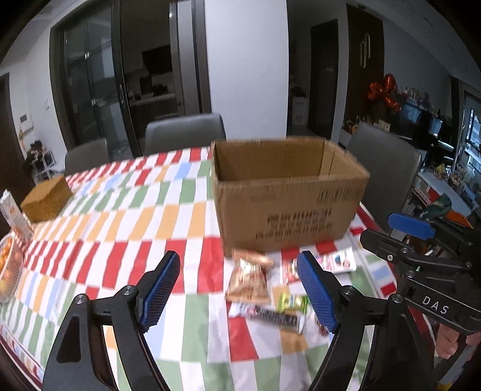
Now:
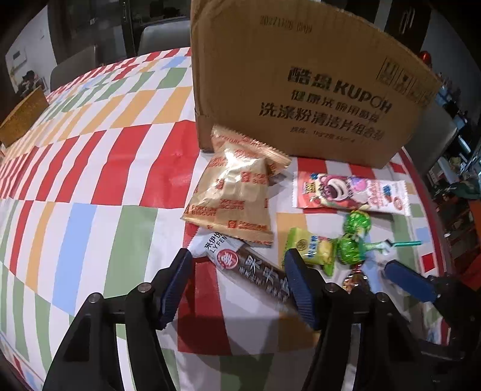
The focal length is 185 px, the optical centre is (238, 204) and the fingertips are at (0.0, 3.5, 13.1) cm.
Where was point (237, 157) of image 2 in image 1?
[246, 266]
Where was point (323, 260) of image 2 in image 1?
[298, 306]
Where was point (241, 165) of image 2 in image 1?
[249, 270]
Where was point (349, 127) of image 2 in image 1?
[307, 230]
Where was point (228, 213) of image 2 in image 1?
[246, 293]
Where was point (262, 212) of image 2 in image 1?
[263, 289]
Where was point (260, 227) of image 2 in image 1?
[263, 296]
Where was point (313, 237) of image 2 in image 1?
[291, 296]
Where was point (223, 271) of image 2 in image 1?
[250, 319]
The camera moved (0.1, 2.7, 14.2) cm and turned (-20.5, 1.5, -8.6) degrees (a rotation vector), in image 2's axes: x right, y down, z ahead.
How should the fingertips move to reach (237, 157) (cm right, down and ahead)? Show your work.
Same point in image 1: (246, 266)
Lens distortion: too large to triangulate
Estimated depth ~ 12.3 cm
Right of the camera = (x - centre x) * depth / focal length = (237 - 238) * 12.3 / 185 = -0.1 cm
Down from the camera = (y - centre y) * depth / focal length = (157 - 204) * 12.3 / 185 = -3.1 cm
Offset = (right, down, depth) - fingertips = (-0.1, -3.1, 12.3) - (0.0, 3.5, 13.1) = (-0.1, -6.6, -0.8) cm
Between the fingers? no
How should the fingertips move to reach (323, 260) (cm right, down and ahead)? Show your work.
Same point in image 1: (298, 306)
Lens distortion: large, but it has little effect on this depth
Corrected for the turn = (298, 306) rotated by (20.5, -1.5, 8.6) degrees = (277, 237)
Parallax in x = 277 - 323 = -46 px
Pixels from centre = 277 - 238 = 39 px
Depth = (focal length * move right - pixels from centre * move ahead) / parallax = (185 * 0.1 - 39 * 14.2) / (-46) = (18.5 - 553.8) / (-46) = -535.3 / (-46) = 11.6 cm
Right of the camera ~ 6.0 cm
Down from the camera ~ 4.0 cm
Offset = (right, down, depth) - fingertips = (6.0, 4.0, 11.6) - (0.0, 3.5, 13.1) = (6.0, 0.5, -1.5) cm
Between the fingers? no
